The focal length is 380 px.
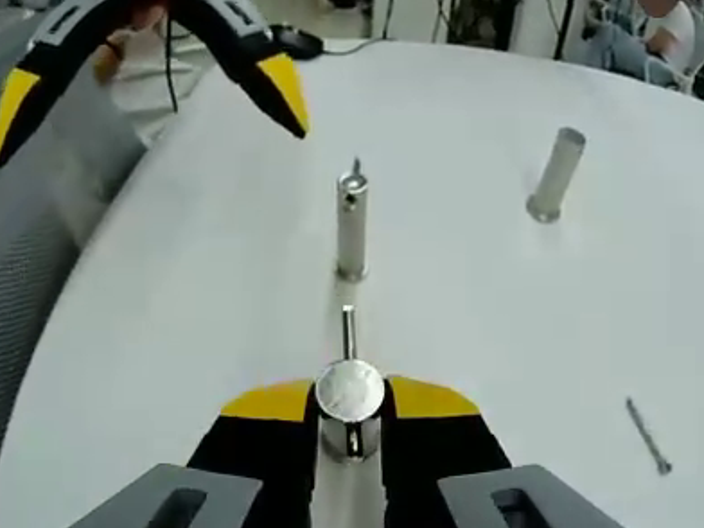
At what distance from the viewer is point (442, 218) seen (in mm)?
241

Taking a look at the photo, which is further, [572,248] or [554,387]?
[572,248]

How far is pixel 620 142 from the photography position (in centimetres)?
31.9

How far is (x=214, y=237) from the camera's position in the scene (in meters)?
0.227

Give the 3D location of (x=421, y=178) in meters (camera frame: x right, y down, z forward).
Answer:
(0.050, -0.061, 0.267)

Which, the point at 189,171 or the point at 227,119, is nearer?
the point at 189,171

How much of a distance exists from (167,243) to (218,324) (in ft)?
0.238

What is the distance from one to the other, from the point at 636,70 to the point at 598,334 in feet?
6.414

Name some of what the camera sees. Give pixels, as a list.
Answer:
- loose cotter pin (649, 435)

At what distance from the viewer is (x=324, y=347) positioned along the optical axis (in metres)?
0.183

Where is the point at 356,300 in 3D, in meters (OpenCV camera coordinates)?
(0.002, 0.020, 0.201)

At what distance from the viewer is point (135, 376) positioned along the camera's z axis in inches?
6.50

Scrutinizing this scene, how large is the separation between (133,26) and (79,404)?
0.781 ft

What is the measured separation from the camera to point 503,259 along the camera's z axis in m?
0.220

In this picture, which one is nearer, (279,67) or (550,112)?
(279,67)

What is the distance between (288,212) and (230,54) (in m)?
0.106

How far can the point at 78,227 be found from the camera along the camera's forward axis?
23.5 cm

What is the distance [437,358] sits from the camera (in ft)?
0.590
